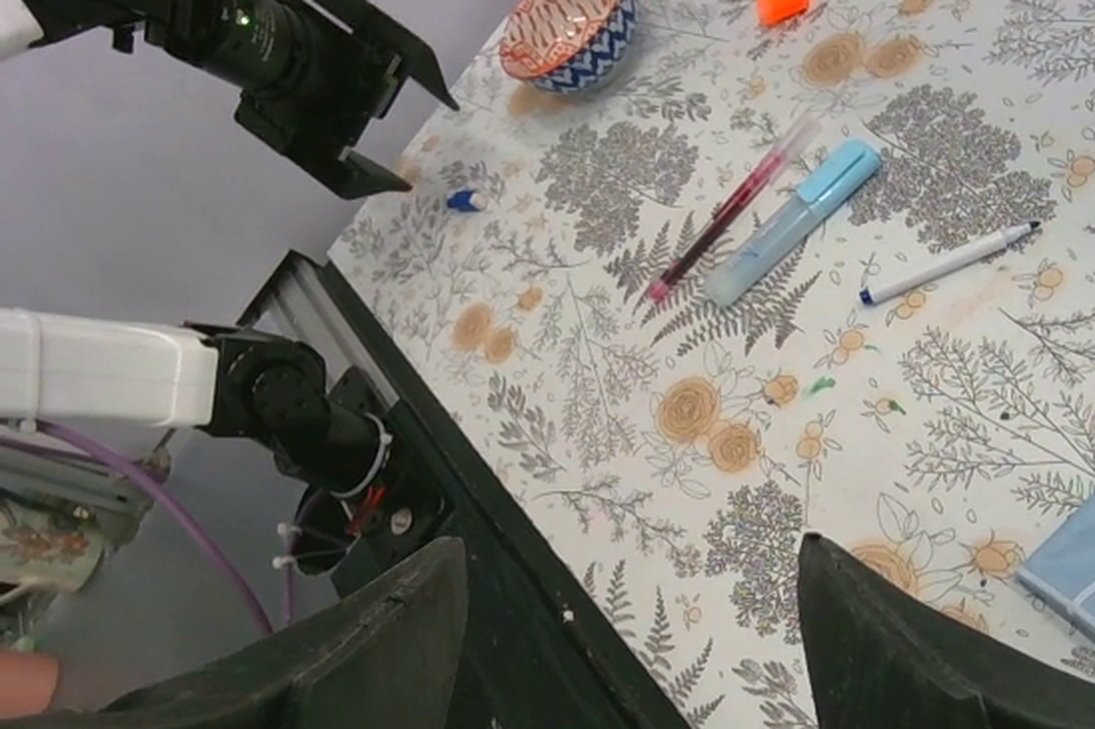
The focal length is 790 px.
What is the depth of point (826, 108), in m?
0.468
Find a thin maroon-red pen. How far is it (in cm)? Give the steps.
Location: (788, 148)
Edges: (649, 296), (814, 119)
Span in pixels = √((814 − 649)² + (296 − 119)²) = 242 px
Actual span ≈ 14.2 cm
Depth = focal length × actual span / span in pixels = 790 × 14.2 / 242 = 46.4 cm
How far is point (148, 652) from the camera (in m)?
0.682
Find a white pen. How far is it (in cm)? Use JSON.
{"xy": [1002, 238], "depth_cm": 36.9}
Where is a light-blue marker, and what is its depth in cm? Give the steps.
Location: (854, 162)
Edges: (715, 301), (870, 146)
Span in pixels = √((870 − 715)² + (301 − 146)²) = 219 px
Actual span ≈ 11.7 cm
Depth = focal length × actual span / span in pixels = 790 × 11.7 / 219 = 42.2 cm
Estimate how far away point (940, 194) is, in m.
0.404
